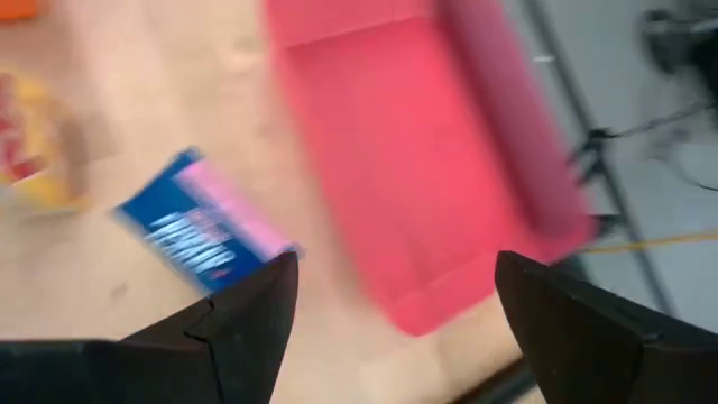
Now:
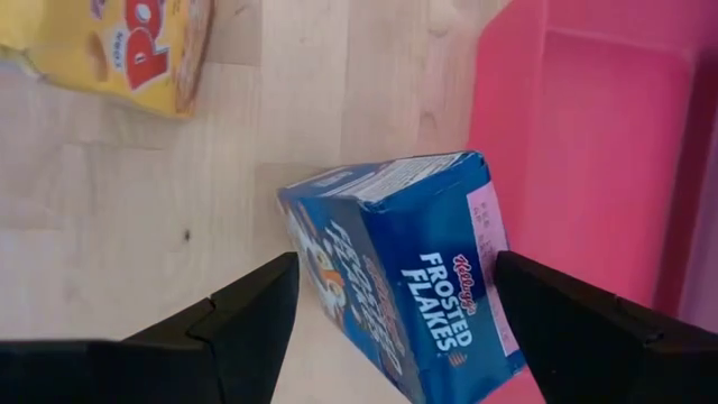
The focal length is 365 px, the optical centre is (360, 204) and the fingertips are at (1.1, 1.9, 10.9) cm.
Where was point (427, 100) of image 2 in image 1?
[256, 126]
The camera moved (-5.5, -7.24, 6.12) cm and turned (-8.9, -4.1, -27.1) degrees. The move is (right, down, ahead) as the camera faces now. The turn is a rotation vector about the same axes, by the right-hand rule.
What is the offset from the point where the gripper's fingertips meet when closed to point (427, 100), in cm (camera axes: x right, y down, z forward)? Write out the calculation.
Match in image 1: (256, 126)
Lens distortion: small
Corrected for the turn = (256, 126) rotated by (8.9, 4.1, 27.1) degrees = (340, 33)
Shift in x = 340 - 427 = -87 px
Pixels from centre = 340 - 360 = -20 px
Depth = (focal length × move right - pixels from centre × move ahead) / shift = (365 × (-5.5) - (-20) × 6.12) / (-87) = (-2007.5 - (-122.4)) / (-87) = -1885.1 / (-87) = 21.7 cm
Right of the camera = (x - centre x) × depth / focal length = (427 - 360) × 21.7 / 365 = 4.0 cm
Down from the camera = (y - centre y) × depth / focal length = (100 - 204) × 21.7 / 365 = -6.2 cm
From the fingertips = (right, down, depth) - fingertips = (4.0, -6.2, 21.7) - (1.1, 1.9, 10.9) = (2.9, -8.1, 10.8) cm
Between the fingers? no
